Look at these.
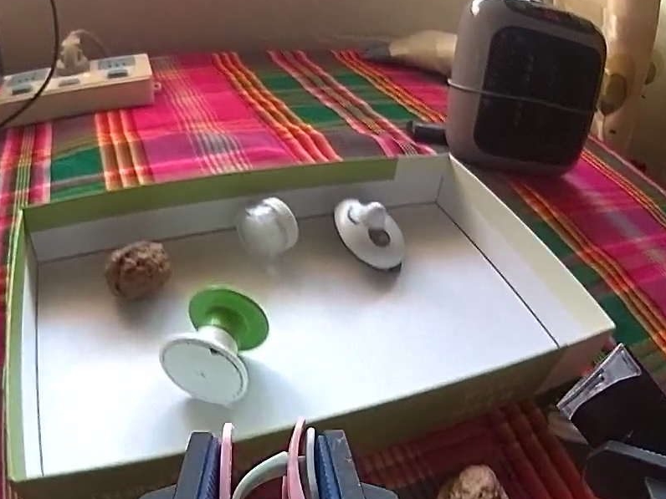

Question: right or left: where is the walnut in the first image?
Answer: left

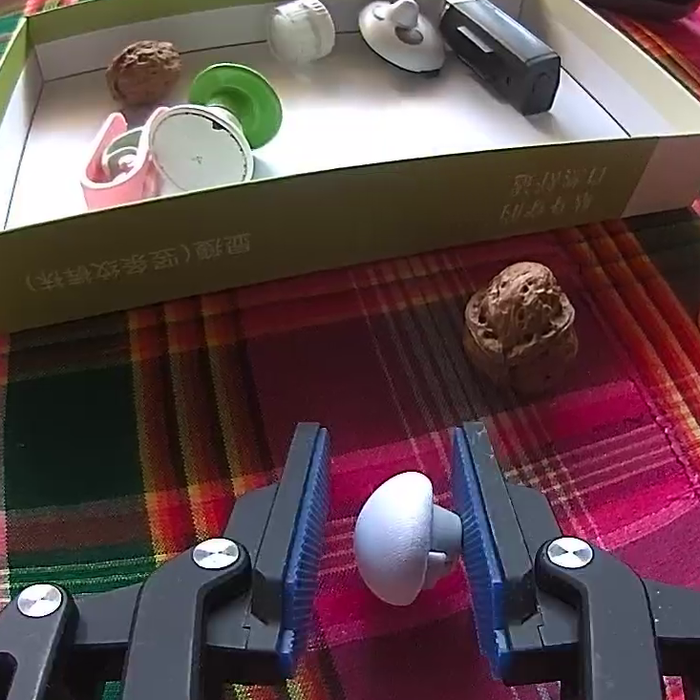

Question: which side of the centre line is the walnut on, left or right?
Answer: right

